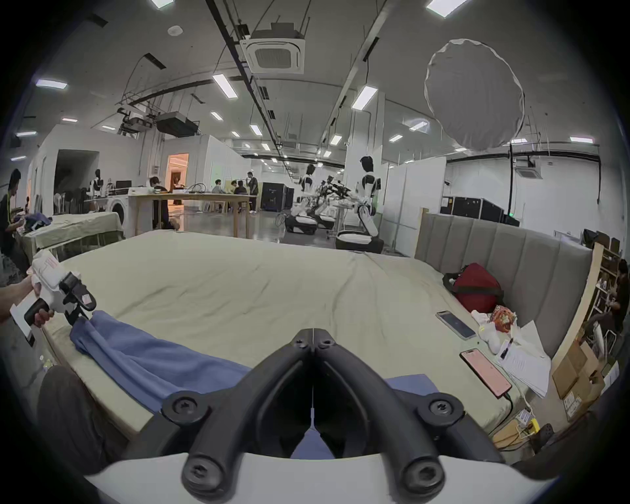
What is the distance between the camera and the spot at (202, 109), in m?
About 5.80 metres
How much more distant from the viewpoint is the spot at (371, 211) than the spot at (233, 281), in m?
About 2.10 metres
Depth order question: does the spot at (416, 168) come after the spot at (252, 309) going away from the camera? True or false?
True
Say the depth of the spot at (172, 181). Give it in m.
About 5.95 metres
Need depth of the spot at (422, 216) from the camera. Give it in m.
About 1.17 metres
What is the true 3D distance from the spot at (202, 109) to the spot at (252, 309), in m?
About 9.87 metres
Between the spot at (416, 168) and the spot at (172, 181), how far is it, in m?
About 8.52 metres
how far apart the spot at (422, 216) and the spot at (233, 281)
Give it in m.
About 1.24 metres
